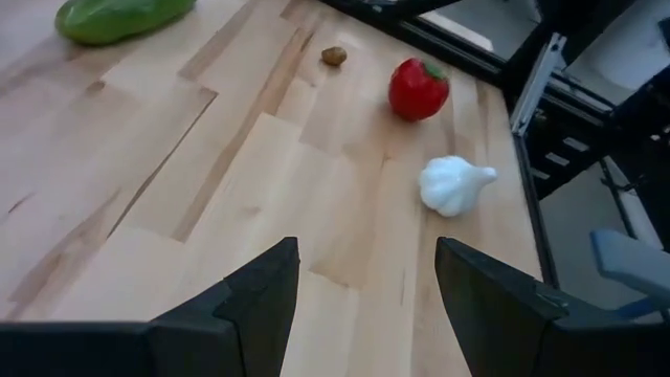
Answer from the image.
<question>Let me know the depth of the spot at 593,64.</question>
<answer>3506 millimetres</answer>
<question>What's the distance from my viewpoint to the spot at 555,212?</question>
<answer>1967 millimetres</answer>
<question>Compare the depth of the spot at 91,203 and the spot at 393,183; which is closer to the camera?</question>
<answer>the spot at 91,203</answer>
<question>Looking at this photo, what's the depth of the spot at 221,92?</question>
<answer>327 millimetres</answer>
<question>How far is it from the spot at 91,203 over to the spot at 364,59?</question>
<answer>363 millimetres</answer>
<question>How far from the camera would you say the spot at 364,59 is?</question>
<answer>461 millimetres</answer>
<question>Camera-to-spot at 316,184 range?</question>
<answer>304 millimetres</answer>
